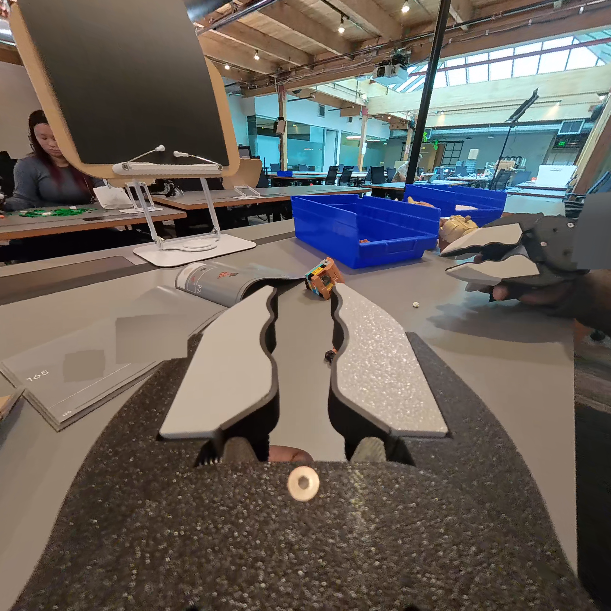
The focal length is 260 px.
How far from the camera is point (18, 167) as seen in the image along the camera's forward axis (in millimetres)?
1666

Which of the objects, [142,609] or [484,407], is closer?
[142,609]

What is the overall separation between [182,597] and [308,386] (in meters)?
0.20

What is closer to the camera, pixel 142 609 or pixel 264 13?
pixel 142 609

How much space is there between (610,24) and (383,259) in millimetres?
6482

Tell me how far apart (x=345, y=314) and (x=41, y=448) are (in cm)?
22.9

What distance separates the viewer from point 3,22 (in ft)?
13.36

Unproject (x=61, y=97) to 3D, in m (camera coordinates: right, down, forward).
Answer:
(-0.382, -0.326, 0.408)

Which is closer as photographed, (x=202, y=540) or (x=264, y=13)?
(x=202, y=540)

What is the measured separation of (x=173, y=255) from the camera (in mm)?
529

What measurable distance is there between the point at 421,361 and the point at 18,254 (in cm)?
200.4

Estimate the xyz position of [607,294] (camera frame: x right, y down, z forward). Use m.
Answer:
(0.357, -0.013, 0.305)

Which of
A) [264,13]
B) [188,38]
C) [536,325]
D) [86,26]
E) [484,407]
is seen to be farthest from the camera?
[264,13]

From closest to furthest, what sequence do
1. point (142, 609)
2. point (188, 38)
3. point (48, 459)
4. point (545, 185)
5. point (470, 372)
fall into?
1. point (142, 609)
2. point (48, 459)
3. point (470, 372)
4. point (188, 38)
5. point (545, 185)

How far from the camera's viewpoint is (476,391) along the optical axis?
0.23 meters

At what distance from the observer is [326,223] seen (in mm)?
534

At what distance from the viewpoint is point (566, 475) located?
170 millimetres

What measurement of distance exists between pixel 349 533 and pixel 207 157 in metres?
0.69

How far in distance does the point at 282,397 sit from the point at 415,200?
1017mm

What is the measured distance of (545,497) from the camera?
0.516ft

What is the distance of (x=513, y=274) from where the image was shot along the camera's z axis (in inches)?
11.40

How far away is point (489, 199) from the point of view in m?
0.93

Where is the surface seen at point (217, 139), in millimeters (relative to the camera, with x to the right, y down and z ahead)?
(-199, -382, 595)
